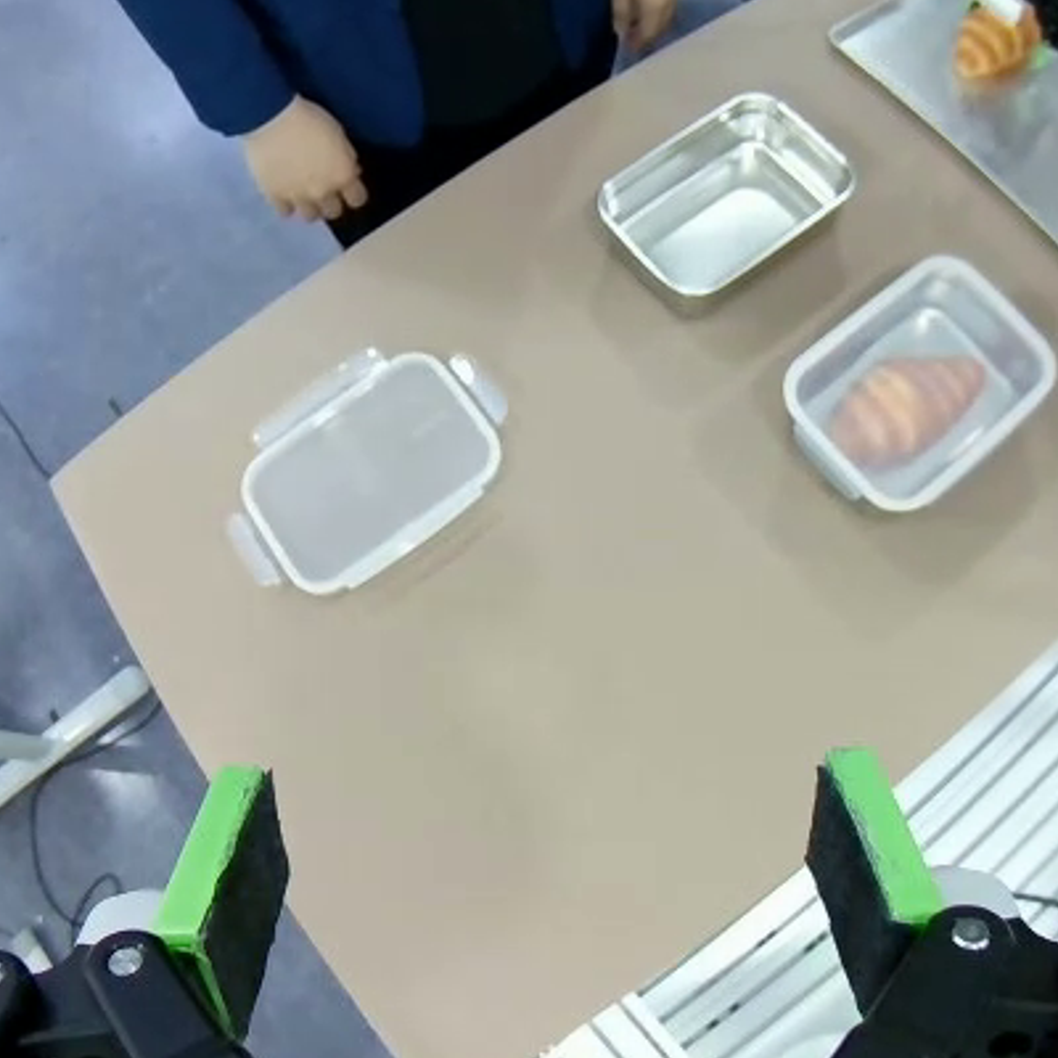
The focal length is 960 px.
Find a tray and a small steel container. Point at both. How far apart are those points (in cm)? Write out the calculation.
Tray: at (723, 197), depth: about 76.1 cm
Small steel container: at (940, 310), depth: about 69.9 cm
Difference in the image plane: about 19.2 cm
Depth difference = 76.1 - 69.9 = 6.2 cm
Straight-line distance = sqrt(difference in the image plane^2 + depth difference^2) = sqrt(19.2^2 + 6.2^2) = 20.2 cm
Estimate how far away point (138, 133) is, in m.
1.99
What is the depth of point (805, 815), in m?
0.62
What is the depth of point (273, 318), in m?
0.77
